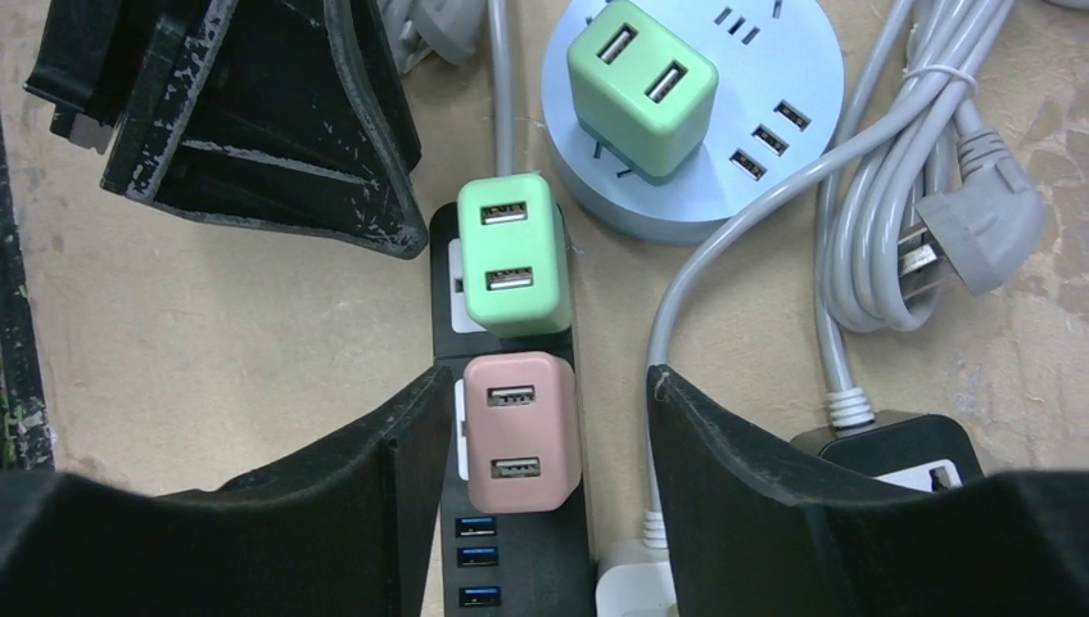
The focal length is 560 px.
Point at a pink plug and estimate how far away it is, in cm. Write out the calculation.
Position in the image: (520, 431)
Endpoints: (516, 354), (527, 511)
Span in the image = sqrt((527 - 516)**2 + (511 - 354)**2) = 157 px
Physical span ~ 3.9 cm
Depth = focal length * physical span / span in the image = 560 * 3.9 / 157 = 13.9 cm
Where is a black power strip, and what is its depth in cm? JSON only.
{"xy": [540, 566], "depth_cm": 17.7}
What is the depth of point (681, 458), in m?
0.11
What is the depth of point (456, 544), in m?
0.18
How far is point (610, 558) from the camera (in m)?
0.19
